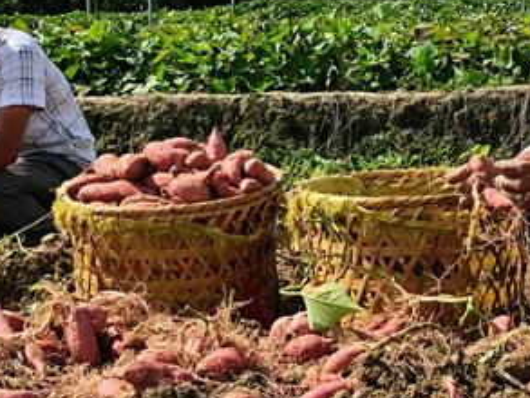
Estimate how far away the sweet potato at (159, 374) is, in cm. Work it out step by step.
Edges: (121, 378), (180, 365)
Real size ≈ 12.6 cm
Size in pixels = √((180 − 121)² + (378 − 365)²) = 60 px
Focal length ≈ 1020 px
Distance = focal length × real size ÷ size in pixels = 1020 × 12.6 ÷ 60 = 214.2 cm
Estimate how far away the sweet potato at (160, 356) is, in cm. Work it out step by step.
Edges: (139, 354), (181, 360)
Real size ≈ 9.3 cm
Size in pixels = √((181 − 139)² + (360 − 354)²) = 42 px
Distance = focal length × real size ÷ size in pixels = 1020 × 9.3 ÷ 42 = 225.9 cm
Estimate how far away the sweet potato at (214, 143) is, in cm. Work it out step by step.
Edges: (213, 128), (225, 157)
Real size ≈ 10.0 cm
Size in pixels = √((225 − 213)² + (157 − 128)²) = 31 px
Distance = focal length × real size ÷ size in pixels = 1020 × 10.0 ÷ 31 = 329.0 cm
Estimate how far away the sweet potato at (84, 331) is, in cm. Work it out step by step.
Edges: (76, 306), (85, 365)
Real size ≈ 13.9 cm
Size in pixels = √((85 − 76)² + (365 − 306)²) = 60 px
Distance = focal length × real size ÷ size in pixels = 1020 × 13.9 ÷ 60 = 236.3 cm
